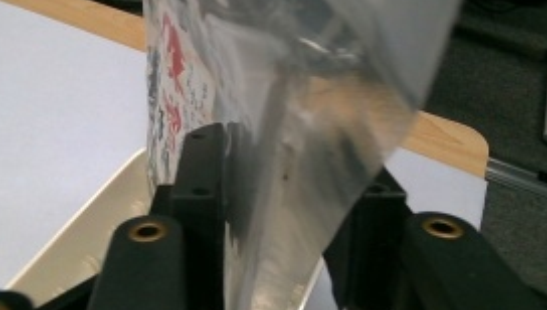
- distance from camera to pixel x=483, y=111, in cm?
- 145.5 centimetres
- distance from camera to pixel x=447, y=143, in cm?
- 42.3 centimetres
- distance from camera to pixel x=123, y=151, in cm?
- 35.7 centimetres
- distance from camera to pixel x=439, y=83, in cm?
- 152.6 centimetres
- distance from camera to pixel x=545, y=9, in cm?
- 189.9 centimetres
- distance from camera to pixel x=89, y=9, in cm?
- 50.9 centimetres
